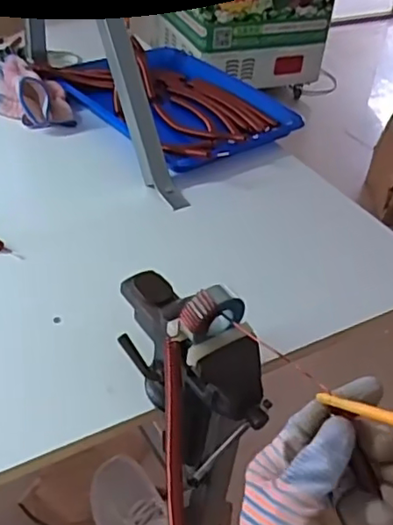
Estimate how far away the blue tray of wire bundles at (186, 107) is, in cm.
88.1
